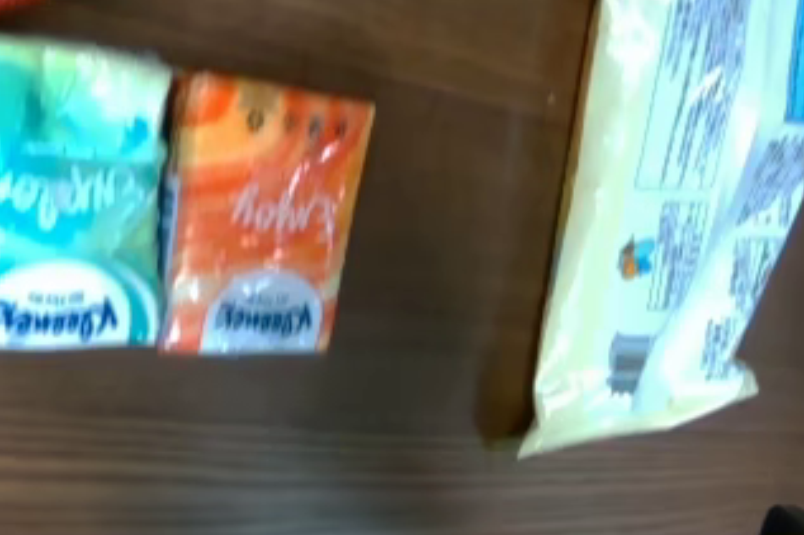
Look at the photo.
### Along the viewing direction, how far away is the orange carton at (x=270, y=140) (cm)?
21 cm.

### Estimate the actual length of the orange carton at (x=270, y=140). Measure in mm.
74 mm.

